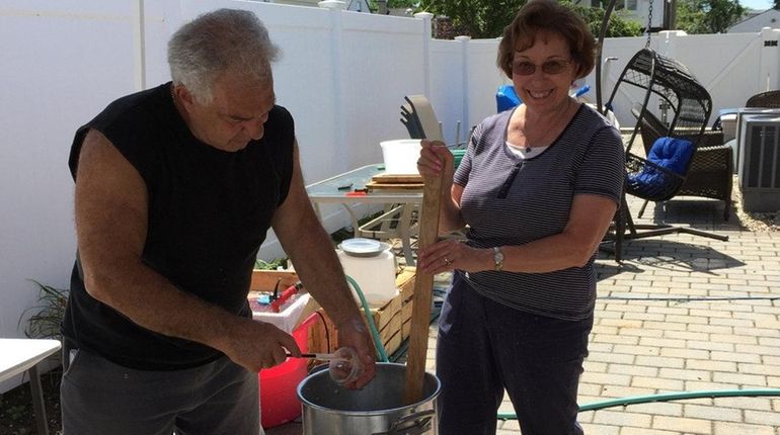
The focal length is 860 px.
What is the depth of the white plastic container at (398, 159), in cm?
559.8
